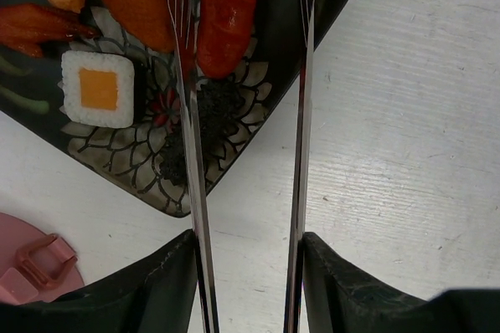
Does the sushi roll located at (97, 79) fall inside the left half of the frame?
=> Yes
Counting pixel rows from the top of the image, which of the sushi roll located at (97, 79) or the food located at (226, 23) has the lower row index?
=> The food
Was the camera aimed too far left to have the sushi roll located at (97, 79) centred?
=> No
